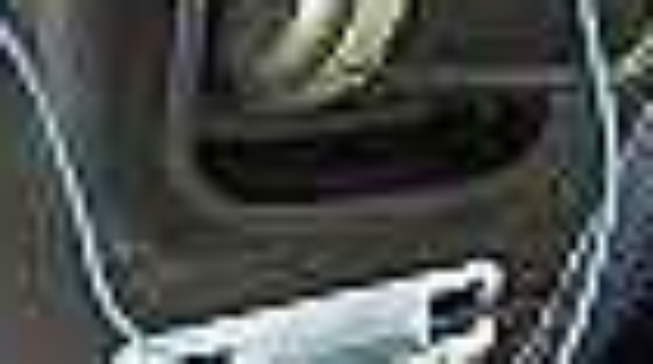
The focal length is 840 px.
Prompt: Tell me how far into the scene the spot at [359, 172] sits, measured from the camera. (Unit: centimeters) Leave out the unit.
Response: 35.9

Prompt: What's the z-distance of the spot at [499, 210] from the camera in centimeters? Leave out the unit.
Response: 42.4

Prompt: Depth of the spot at [415, 51] from the viewer in centimeters? Leave out the unit.
Response: 25.3

Prompt: How far back from the lens is the spot at [452, 163] in centimeters? Leave out the unit.
Response: 38.9

Prompt: the camera and the spot at [611, 32] less than 10 cm apart? Answer yes or no.
Response: No.

Prompt: So how far away from us is the spot at [499, 294] in this picture in centimeters? Leave out the unit.
Response: 44.5

Prompt: Please report the distance between the lens and the spot at [219, 23]. (Unit: centimeters) Leave out the unit.
Response: 26.4

Prompt: Find the distance between the spot at [359, 172] and the spot at [415, 51]. (Unit: centimeters) Leave out the unit.
Response: 11.3

